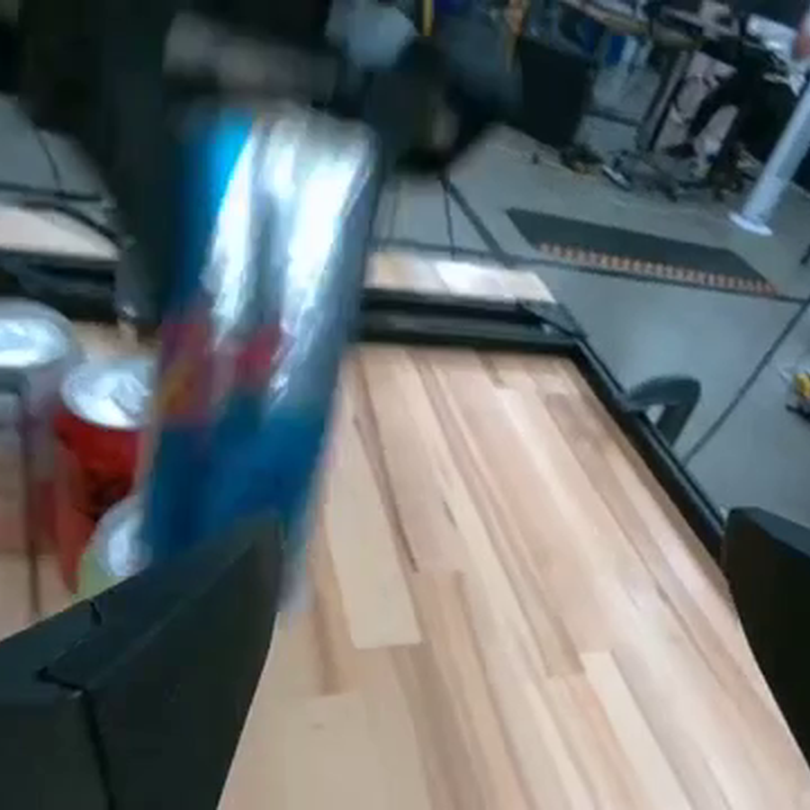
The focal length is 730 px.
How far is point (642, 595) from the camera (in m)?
0.503
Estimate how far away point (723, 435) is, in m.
2.439
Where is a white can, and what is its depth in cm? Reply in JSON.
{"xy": [7, 336], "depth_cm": 34.4}
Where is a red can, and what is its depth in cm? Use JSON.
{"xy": [106, 385], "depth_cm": 33.3}
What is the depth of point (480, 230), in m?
3.096
